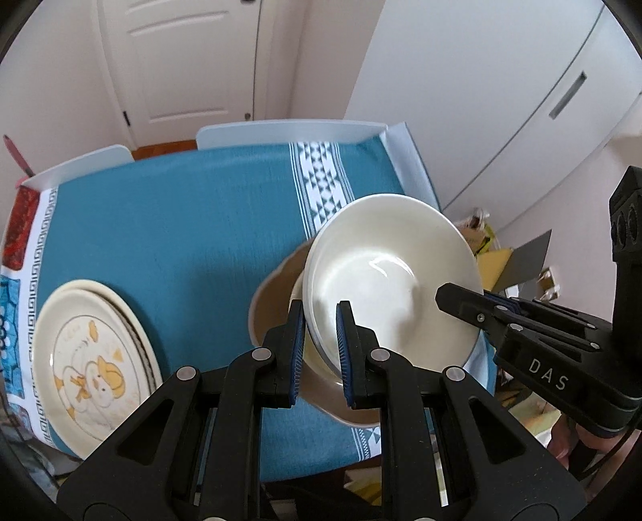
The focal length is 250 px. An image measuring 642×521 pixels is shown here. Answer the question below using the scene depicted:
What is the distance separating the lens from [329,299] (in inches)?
6.01

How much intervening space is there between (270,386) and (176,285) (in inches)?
7.57

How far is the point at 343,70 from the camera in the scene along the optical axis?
36.3 centimetres

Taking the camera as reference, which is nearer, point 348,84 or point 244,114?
point 348,84

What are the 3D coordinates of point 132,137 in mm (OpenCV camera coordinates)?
(-1069, -649, 949)

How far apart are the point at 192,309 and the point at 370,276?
16.6 centimetres

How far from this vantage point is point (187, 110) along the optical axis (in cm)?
95.1

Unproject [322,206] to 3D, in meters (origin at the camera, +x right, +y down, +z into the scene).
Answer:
(0.001, -0.052, 0.279)

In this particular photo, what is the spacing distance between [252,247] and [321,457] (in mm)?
223

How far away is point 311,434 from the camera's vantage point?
17.9cm

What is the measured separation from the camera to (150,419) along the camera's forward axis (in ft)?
0.147

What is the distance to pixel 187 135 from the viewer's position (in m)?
1.095

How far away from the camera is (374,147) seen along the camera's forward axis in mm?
330

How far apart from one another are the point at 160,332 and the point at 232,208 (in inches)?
6.02

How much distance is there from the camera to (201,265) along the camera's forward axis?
225mm

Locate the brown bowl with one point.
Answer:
(273, 309)

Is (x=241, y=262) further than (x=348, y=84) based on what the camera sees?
No

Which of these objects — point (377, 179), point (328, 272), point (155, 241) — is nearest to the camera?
point (328, 272)
